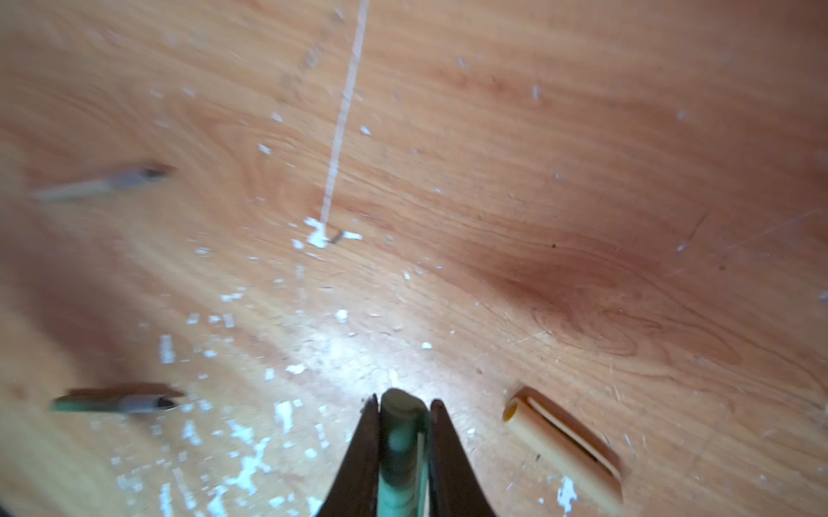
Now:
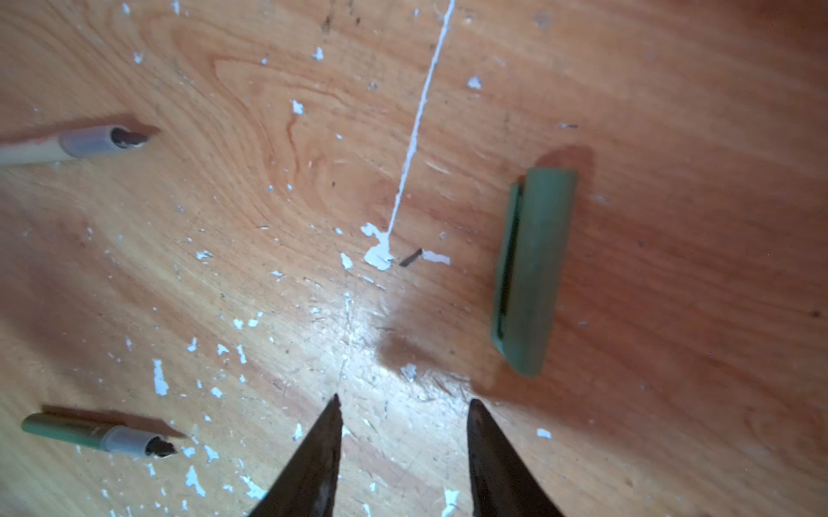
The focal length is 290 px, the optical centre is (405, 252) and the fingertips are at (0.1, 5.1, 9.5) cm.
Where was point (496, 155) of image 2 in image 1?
[380, 170]
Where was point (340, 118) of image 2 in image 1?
[290, 154]
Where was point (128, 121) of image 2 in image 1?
[152, 163]
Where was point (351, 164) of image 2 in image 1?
[298, 181]
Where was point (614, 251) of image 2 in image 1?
[449, 221]
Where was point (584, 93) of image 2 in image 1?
[422, 133]
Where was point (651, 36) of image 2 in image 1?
[451, 103]
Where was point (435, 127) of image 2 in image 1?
[346, 156]
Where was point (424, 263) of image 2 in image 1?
[346, 240]
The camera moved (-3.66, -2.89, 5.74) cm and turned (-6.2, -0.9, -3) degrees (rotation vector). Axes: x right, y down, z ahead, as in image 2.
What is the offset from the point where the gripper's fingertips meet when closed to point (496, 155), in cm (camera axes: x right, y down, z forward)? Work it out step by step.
In image 1: (380, 170)
Lens distortion: small
Without the rotation = (380, 170) rotated by (6.2, 0.9, 3) degrees = (389, 134)
Disparity in x = 389 - 496 = -107 px
Pixels from centre = 389 - 405 = -16 px
Depth = (focal length * move right - pixels from centre * move ahead) / disparity = (290 * (-3.66) - (-16) * 5.74) / (-107) = (-1061.4 - (-91.84)) / (-107) = -969.56 / (-107) = 9.1 cm
Right of the camera ~ 2.9 cm
Down from the camera ~ -2.8 cm
From the fingertips = (right, down, depth) - fingertips = (2.9, -2.8, 9.1) - (0.1, 5.1, 9.5) = (2.8, -7.9, -0.4) cm
If I closed now, would that point be between the fingertips? no
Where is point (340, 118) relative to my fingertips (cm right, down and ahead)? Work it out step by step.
In image 1: (290, 154)
Lens distortion: small
Without the rotation = (290, 154) rotated by (6.2, 0.9, 3) degrees = (297, 112)
Disparity in x = 297 - 340 = -43 px
Pixels from centre = 297 - 405 = -108 px
Depth = (focal length * move right - pixels from centre * move ahead) / disparity = (290 * (-3.66) - (-108) * 5.74) / (-43) = (-1061.4 - (-619.92)) / (-43) = -441.48 / (-43) = 10.3 cm
Right of the camera ~ -2.3 cm
Down from the camera ~ -4.4 cm
From the fingertips = (right, down, depth) - fingertips = (-2.3, -4.4, 10.3) - (0.1, 5.1, 9.5) = (-2.4, -9.5, 0.8) cm
If I closed now, would that point be between the fingertips? no
